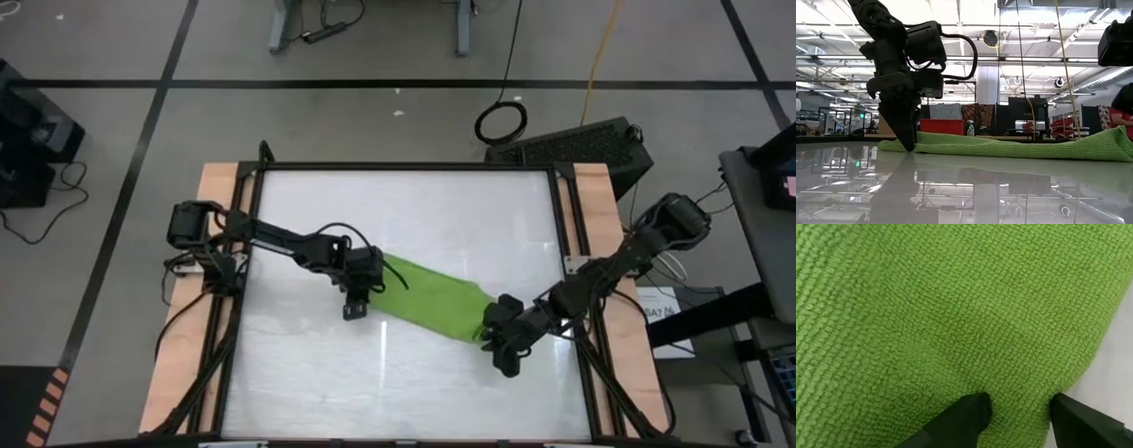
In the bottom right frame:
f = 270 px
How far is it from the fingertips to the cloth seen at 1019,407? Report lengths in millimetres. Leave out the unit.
4
